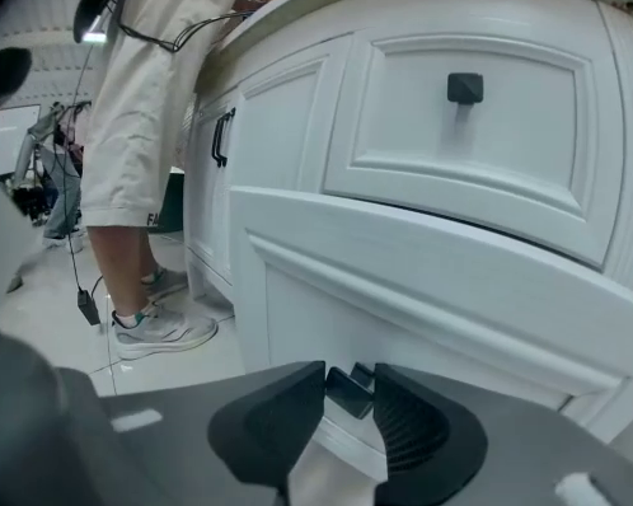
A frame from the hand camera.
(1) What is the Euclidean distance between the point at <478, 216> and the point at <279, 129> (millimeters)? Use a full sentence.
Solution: The point at <279, 129> lies at a distance from the point at <478, 216> of about 280 mm.
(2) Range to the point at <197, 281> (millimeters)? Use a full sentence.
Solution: The point at <197, 281> lies at roughly 662 mm from the camera.
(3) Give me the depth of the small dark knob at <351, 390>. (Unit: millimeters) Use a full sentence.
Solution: The distance between the lens and the small dark knob at <351, 390> is 98 mm.
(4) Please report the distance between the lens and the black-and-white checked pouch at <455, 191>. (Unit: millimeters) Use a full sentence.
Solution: I can't answer that: there isn't a black-and-white checked pouch in the photo.
